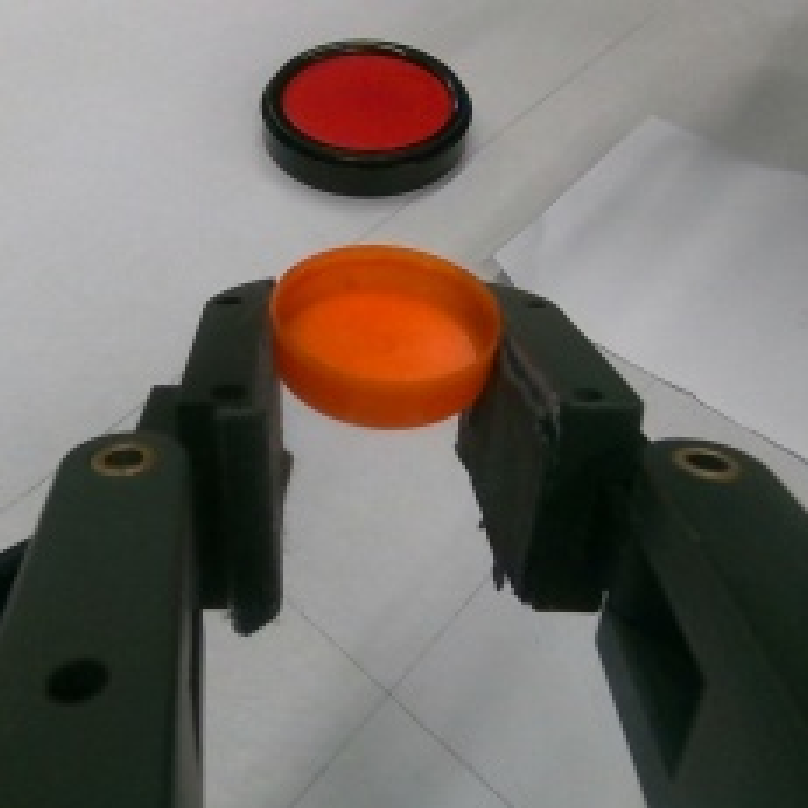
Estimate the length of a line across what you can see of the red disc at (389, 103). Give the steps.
Actual size ≈ 5.5 cm
Edges: (285, 103), (452, 103)
Size in pixels = 452 − 285 = 167 px
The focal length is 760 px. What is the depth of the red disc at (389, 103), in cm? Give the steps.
Distance = focal length × actual size ÷ size in pixels = 760 × 5.5 ÷ 167 = 25.0 cm
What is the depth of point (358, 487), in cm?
18.1
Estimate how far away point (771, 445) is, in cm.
18.9
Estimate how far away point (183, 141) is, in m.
0.255
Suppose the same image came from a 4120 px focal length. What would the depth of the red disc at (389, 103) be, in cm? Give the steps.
Distance = focal length × actual size ÷ size in pixels = 4120 × 5.5 ÷ 167 = 135.7 cm
